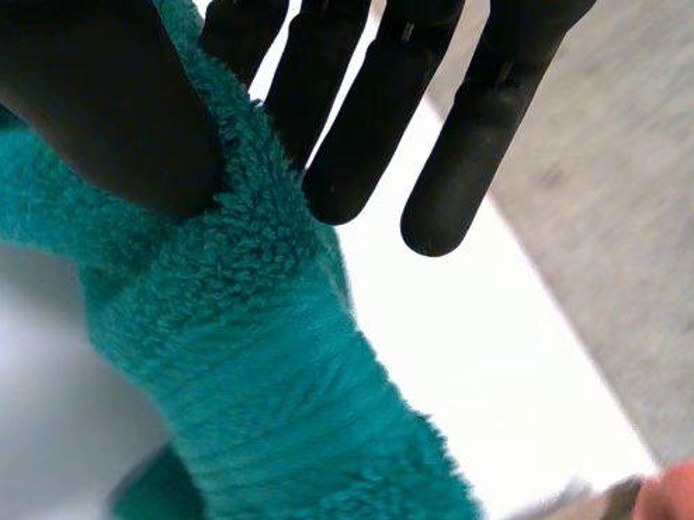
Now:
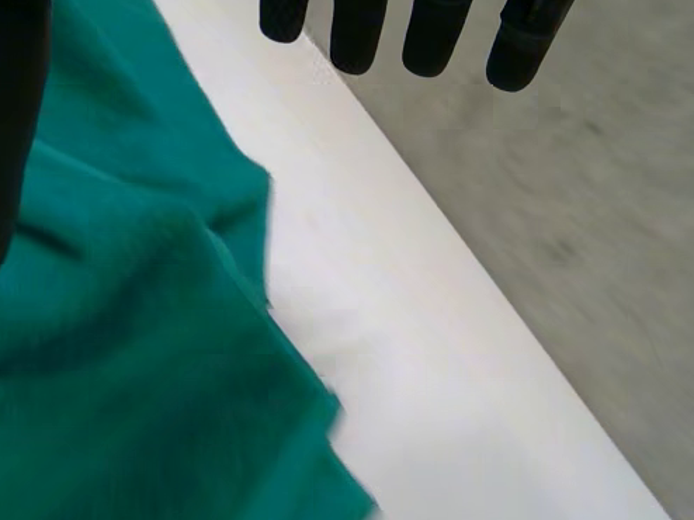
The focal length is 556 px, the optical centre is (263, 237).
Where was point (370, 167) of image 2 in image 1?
hidden
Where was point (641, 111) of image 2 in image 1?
[637, 56]
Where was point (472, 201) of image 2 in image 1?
hidden
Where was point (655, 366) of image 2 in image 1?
[620, 278]
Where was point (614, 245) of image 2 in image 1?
[599, 175]
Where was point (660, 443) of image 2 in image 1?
[616, 340]
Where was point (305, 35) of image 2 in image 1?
out of view
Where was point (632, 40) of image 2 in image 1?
out of view
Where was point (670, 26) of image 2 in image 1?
out of view
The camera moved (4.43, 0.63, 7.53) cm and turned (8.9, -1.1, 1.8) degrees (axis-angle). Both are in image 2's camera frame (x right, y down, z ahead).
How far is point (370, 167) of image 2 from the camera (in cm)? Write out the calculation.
Same point in image 1: hidden, so can't triangulate
Estimated depth ≈ 57.3 cm
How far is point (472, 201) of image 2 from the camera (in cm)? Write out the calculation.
Same point in image 1: hidden, so can't triangulate
Estimated depth ≈ 60.8 cm
